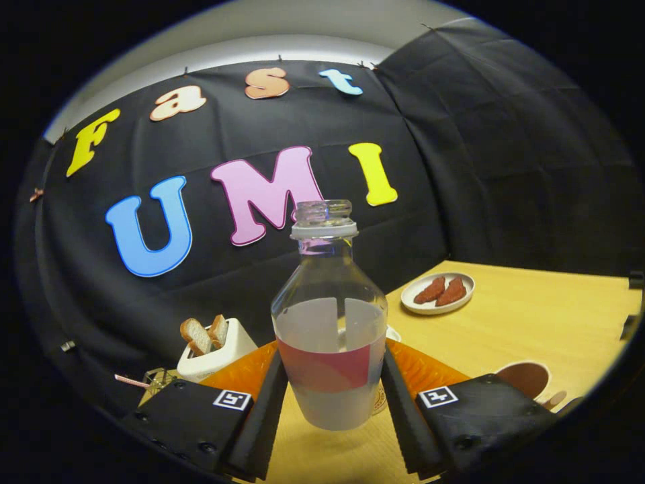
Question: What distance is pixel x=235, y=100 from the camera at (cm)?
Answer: 62.1 cm

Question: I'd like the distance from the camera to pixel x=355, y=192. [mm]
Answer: 765 mm

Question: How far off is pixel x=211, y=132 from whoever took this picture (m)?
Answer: 0.587 m

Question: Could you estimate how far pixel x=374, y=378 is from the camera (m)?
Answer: 0.103 m

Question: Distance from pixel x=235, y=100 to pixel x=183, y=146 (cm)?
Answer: 29.4 cm

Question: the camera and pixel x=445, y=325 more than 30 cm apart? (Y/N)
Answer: Y

